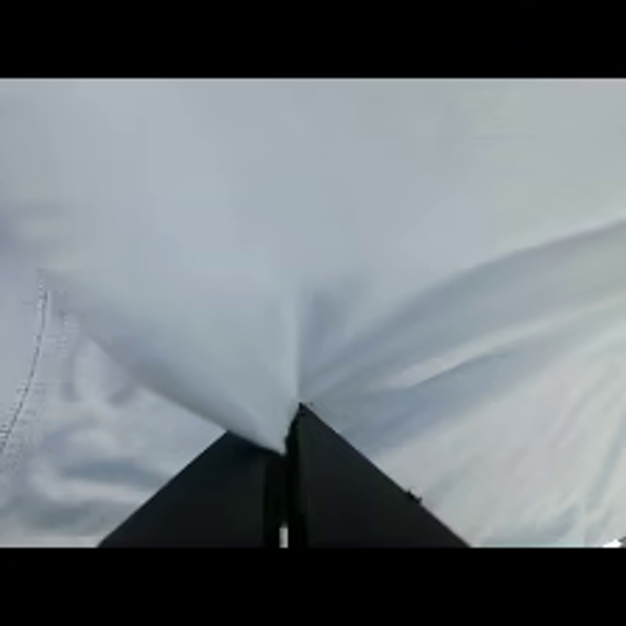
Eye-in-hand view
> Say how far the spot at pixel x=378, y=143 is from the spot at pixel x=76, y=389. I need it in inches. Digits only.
4.8
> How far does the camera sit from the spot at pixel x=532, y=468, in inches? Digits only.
14.1
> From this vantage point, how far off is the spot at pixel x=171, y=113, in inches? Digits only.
6.9
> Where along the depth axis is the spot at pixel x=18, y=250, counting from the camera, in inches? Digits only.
7.0
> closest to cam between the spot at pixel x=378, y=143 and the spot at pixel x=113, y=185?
spot at pixel x=113, y=185
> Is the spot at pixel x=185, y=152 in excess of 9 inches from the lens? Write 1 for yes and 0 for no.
0
